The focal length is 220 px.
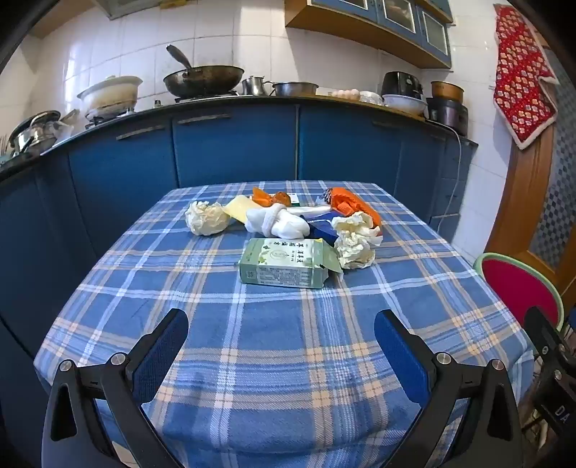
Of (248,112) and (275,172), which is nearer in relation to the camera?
(248,112)

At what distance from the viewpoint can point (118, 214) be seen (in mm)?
564

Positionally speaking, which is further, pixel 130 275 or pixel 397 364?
pixel 130 275

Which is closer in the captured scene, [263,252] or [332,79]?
[263,252]

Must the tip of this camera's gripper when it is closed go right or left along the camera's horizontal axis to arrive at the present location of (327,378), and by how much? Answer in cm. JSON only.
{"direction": "right", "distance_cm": 3.2}

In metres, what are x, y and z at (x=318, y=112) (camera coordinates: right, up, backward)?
(0.113, 0.430, -0.620)

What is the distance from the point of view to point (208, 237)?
1.051ft

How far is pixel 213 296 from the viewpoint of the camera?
21.6 centimetres

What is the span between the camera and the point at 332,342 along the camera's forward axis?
16.8 centimetres

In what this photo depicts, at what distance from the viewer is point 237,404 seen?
0.402 feet

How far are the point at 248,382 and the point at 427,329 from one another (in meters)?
0.163

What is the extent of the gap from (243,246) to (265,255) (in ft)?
0.251

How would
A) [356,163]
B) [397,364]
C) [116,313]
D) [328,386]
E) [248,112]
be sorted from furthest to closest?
[356,163]
[248,112]
[116,313]
[328,386]
[397,364]

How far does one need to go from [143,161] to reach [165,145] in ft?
0.276

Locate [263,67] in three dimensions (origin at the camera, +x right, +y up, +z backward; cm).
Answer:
(-10.4, 92.1, -87.7)

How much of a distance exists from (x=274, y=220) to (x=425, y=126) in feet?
3.201

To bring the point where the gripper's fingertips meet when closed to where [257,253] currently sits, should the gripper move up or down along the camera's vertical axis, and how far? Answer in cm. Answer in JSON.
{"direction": "up", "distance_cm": 2.6}

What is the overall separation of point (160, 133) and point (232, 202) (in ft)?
1.377

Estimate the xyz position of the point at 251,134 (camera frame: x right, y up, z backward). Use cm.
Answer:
(-9.5, 33.2, -59.8)

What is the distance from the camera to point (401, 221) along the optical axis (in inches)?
14.18

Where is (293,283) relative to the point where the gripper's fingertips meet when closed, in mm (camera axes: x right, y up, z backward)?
(11, -4, -93)

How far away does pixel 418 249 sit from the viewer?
0.916ft

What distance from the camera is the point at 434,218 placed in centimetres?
108.6

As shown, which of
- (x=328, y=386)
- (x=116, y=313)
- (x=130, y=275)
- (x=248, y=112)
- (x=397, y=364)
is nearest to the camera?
(x=397, y=364)

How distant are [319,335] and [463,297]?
18.1cm

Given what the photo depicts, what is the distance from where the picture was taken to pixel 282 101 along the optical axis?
0.569m

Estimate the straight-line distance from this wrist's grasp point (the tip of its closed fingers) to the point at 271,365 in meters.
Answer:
0.060
